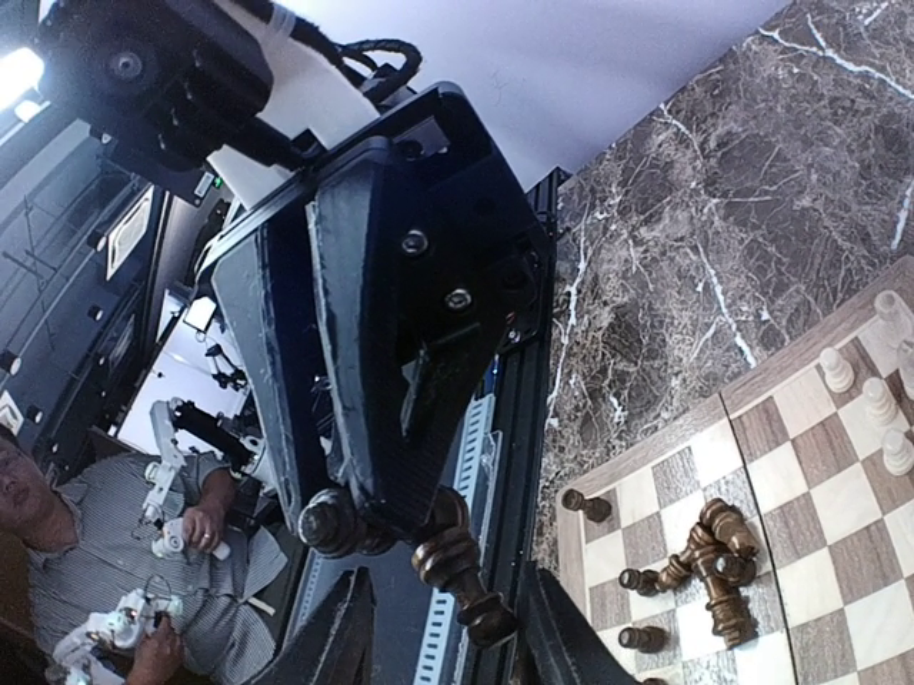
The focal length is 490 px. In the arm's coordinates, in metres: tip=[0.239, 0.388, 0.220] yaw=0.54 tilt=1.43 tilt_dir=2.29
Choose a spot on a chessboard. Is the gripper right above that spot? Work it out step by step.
Chessboard: at (779, 445)
Spot straight below the gripper: (457, 595)
Offset right in the picture ≈ 0.049 m
Offset up in the picture ≈ 0.091 m
Picture right, in the arm's axes = (cos(yaw), sin(yaw)) = (cos(0.54), sin(0.54)) = (0.858, 0.514)
Picture up, in the arm's axes = (-sin(yaw), cos(yaw)) = (-0.514, 0.858)
Move = offset right × picture right + offset up × picture up = 0.049 × (0.858, 0.514) + 0.091 × (-0.514, 0.858) = (-0.005, 0.103) m
Goal = tip + move = (0.239, 0.388) + (-0.005, 0.103) = (0.234, 0.491) m
Length of the move = √((-0.005)² + 0.103²) = 0.103 m
Lined up (within 0.02 m)? 0.103 ≥ 0.02, so no
